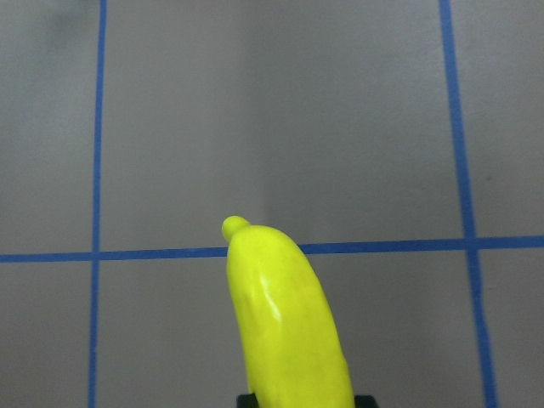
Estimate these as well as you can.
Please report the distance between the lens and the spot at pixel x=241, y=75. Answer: Approximately 43.0 centimeters
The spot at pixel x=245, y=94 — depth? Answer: Approximately 42.6 centimeters
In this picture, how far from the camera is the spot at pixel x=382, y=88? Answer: Approximately 38.3 centimeters
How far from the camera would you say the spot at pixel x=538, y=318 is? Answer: Approximately 32.0 centimeters
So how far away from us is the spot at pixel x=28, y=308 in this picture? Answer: Approximately 47.2 centimeters
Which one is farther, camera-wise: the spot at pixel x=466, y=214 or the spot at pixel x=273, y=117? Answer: The spot at pixel x=273, y=117
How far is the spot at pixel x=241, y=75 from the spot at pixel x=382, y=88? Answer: Approximately 15.1 centimeters
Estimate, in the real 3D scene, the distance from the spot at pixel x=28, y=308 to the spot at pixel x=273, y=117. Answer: Approximately 37.1 centimeters
